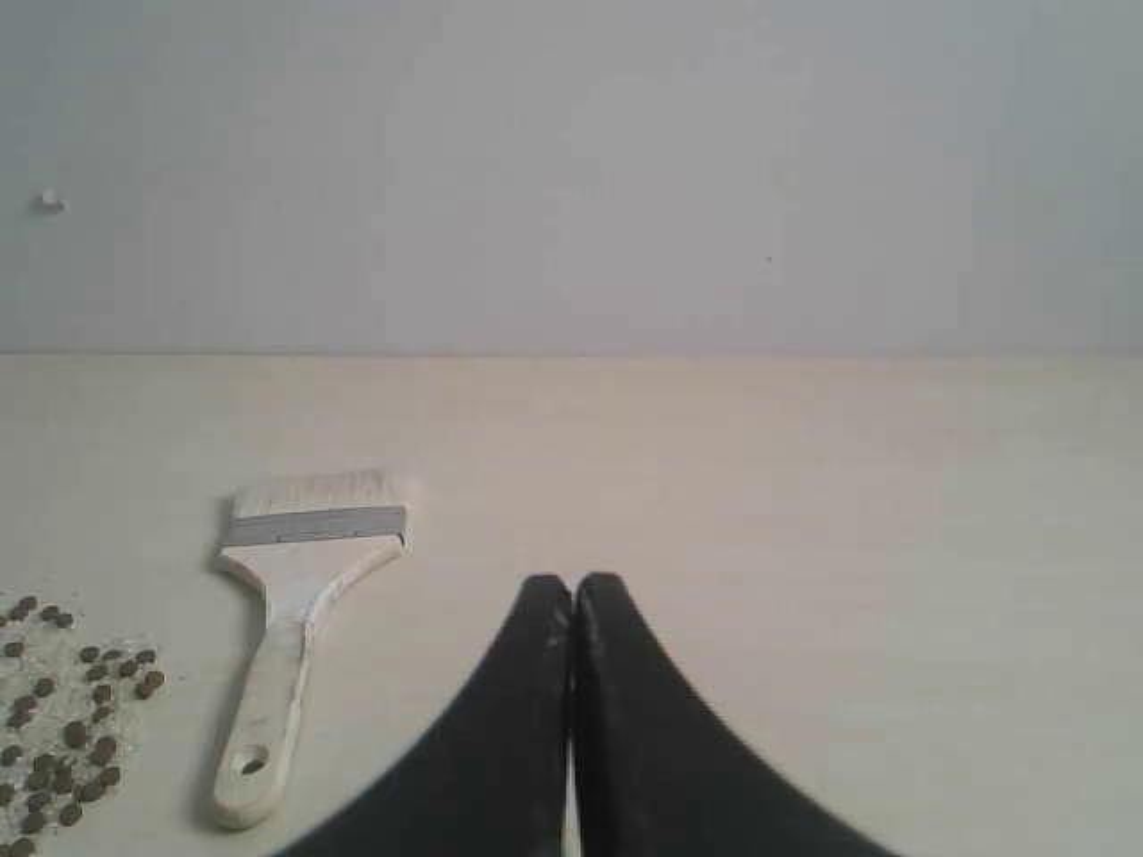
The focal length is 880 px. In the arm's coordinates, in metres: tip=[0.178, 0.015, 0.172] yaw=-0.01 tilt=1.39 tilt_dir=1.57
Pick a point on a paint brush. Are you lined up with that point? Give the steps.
Paint brush: at (297, 616)
Where the gripper would land if lowered vertically: below the picture
Offset right in the picture ≈ -0.136 m
Offset up in the picture ≈ 0.226 m
Picture right, in the arm's axes = (cos(yaw), sin(yaw)) = (cos(-0.01), sin(-0.01)) = (1.000, -0.010)
Picture up, in the arm's axes = (-sin(yaw), cos(yaw)) = (0.010, 1.000)
Move = offset right × picture right + offset up × picture up = -0.136 × (1.000, -0.010) + 0.226 × (0.010, 1.000) = (-0.134, 0.227) m
Target = tip + move = (0.178, 0.015) + (-0.134, 0.227) = (0.044, 0.242) m
Length of the move = √((-0.134)² + 0.227²) = 0.264 m
Lined up (within 0.02 m)? 0.264 ≥ 0.02, so no
